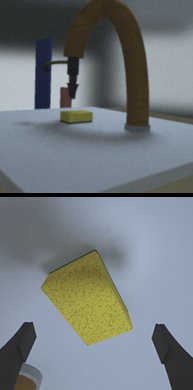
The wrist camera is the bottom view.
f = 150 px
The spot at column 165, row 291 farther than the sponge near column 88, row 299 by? Roughly 0.042 m.
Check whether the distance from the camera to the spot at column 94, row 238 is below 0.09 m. Nope.
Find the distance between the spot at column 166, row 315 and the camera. It's roughly 0.240 m from the lens.
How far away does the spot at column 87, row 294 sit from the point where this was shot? 0.173 m.
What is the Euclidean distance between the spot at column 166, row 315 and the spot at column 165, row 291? It comes to 0.044 m.
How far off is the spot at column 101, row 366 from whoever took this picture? Around 0.305 m.
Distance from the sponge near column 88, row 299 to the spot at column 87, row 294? Roughly 0.006 m.
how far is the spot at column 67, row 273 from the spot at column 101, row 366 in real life Straight line: 0.223 m.
